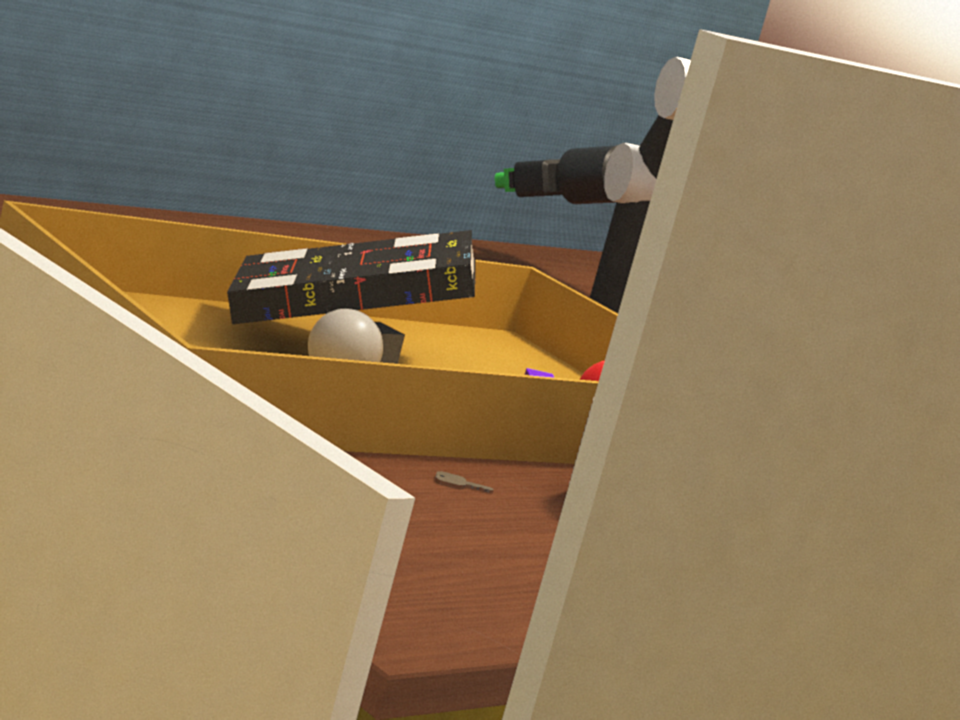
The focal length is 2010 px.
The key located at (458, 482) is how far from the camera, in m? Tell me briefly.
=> I'd estimate 1.60 metres.
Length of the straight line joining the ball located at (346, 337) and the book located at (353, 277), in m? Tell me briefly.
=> Just about 0.06 metres.
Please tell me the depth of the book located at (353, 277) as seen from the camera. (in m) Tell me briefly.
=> Estimated at 1.78 metres.
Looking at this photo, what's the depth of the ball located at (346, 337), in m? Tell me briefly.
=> I'd say 1.75 metres.
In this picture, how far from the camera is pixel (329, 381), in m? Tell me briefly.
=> The depth is 1.58 metres.
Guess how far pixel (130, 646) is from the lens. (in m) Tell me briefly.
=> 1.33 metres or so.
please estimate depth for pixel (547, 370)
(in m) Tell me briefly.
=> Pixel (547, 370) sits about 2.04 metres away.
